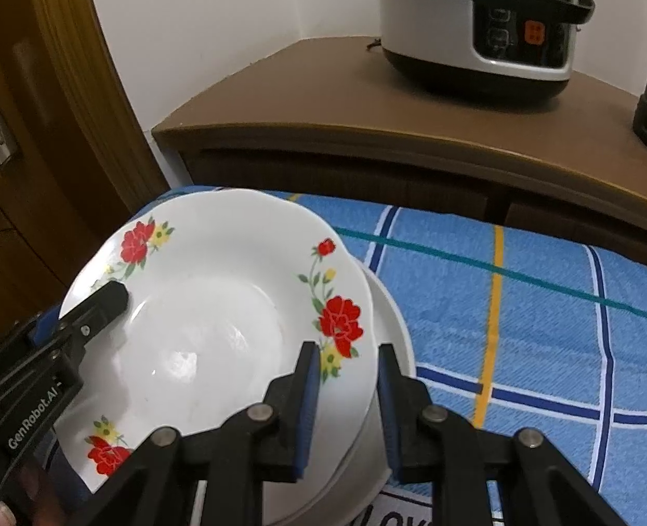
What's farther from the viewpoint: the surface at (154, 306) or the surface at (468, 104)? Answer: The surface at (468, 104)
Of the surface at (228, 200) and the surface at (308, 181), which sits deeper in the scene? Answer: The surface at (308, 181)
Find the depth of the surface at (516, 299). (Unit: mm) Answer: Approximately 165 mm
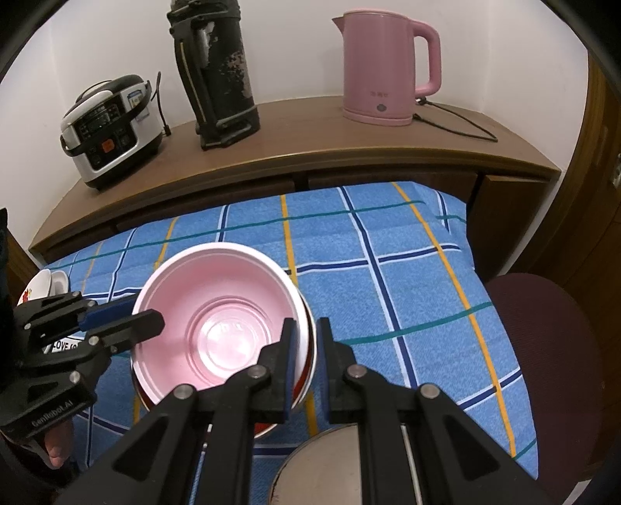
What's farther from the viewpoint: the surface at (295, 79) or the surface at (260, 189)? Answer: The surface at (295, 79)
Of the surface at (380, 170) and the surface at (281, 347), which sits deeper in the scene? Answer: The surface at (380, 170)
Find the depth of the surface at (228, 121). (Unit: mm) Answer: Approximately 316 mm
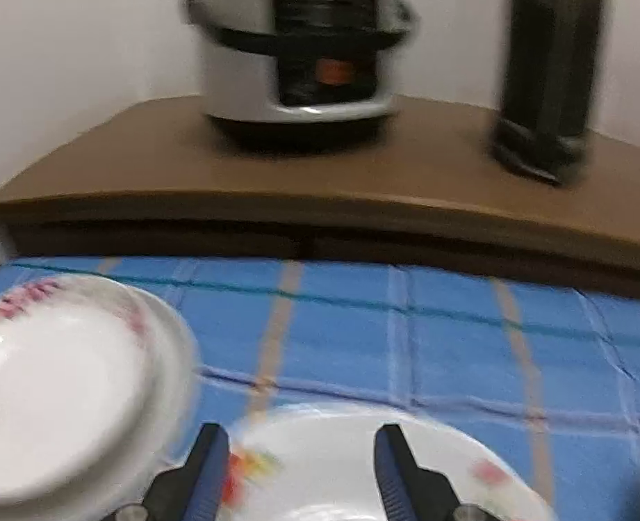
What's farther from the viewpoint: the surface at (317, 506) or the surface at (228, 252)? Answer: The surface at (228, 252)
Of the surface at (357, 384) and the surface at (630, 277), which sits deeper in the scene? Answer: The surface at (630, 277)
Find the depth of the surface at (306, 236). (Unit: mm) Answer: Approximately 361 mm
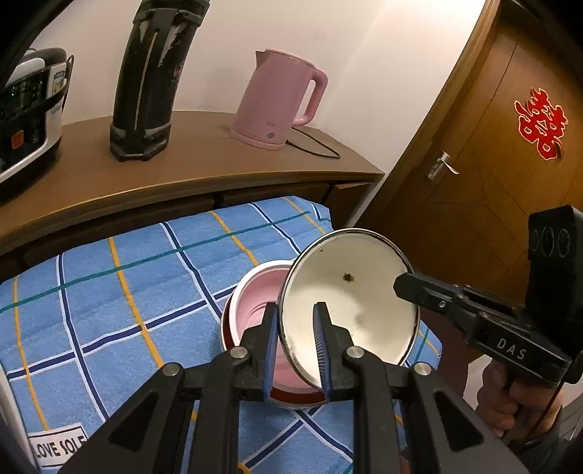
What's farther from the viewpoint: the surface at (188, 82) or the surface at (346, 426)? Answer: The surface at (188, 82)
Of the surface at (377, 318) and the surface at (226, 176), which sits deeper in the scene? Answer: The surface at (226, 176)
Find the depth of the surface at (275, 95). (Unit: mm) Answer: Approximately 396 mm
